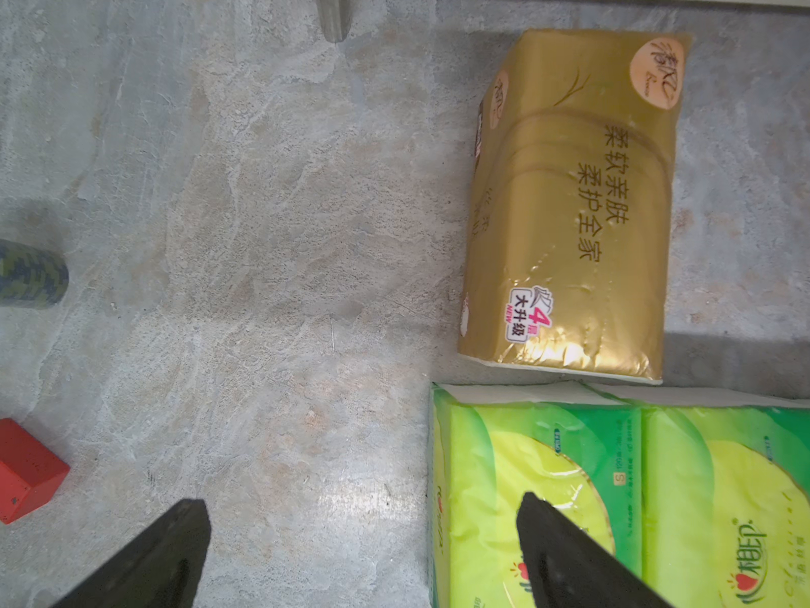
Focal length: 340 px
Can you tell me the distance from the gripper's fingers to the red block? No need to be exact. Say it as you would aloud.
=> Two hundred fifty-four millimetres.
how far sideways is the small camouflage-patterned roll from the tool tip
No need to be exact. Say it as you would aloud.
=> Left: two hundred ten millimetres.
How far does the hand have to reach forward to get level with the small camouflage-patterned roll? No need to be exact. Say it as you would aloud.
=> One hundred twenty-four millimetres.
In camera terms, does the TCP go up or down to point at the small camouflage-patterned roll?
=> Up.
